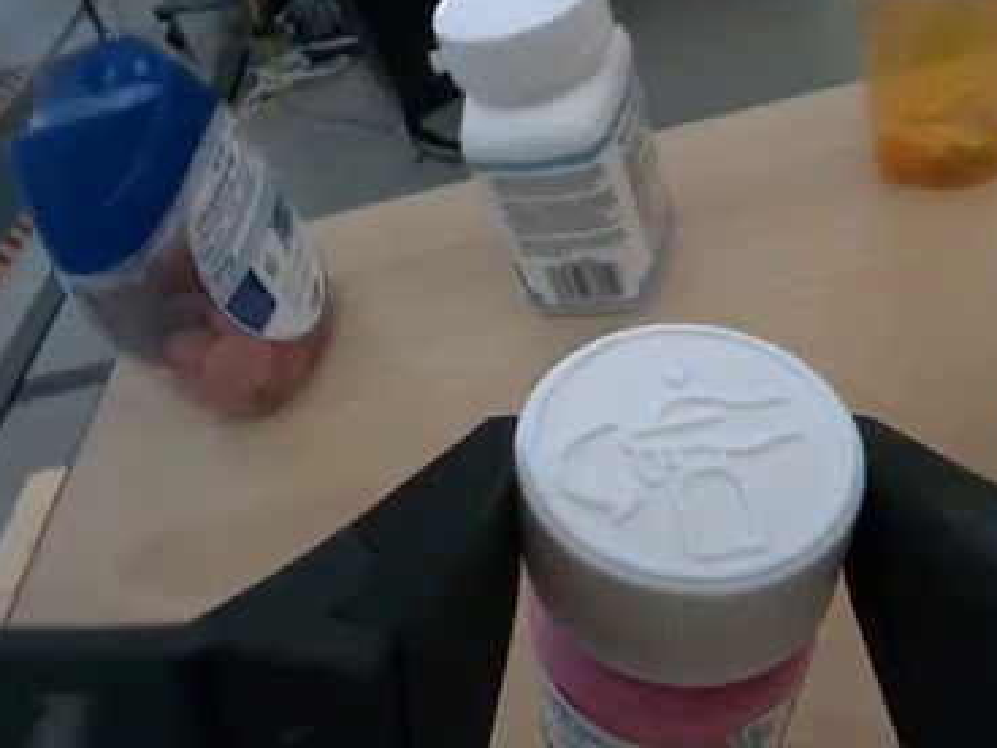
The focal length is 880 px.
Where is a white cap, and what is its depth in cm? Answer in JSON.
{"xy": [689, 440], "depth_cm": 9.4}
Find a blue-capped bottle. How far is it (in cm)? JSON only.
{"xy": [172, 226], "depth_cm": 20.2}
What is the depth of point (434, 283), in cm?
26.8
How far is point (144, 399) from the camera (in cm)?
26.6
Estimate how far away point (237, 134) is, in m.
0.232
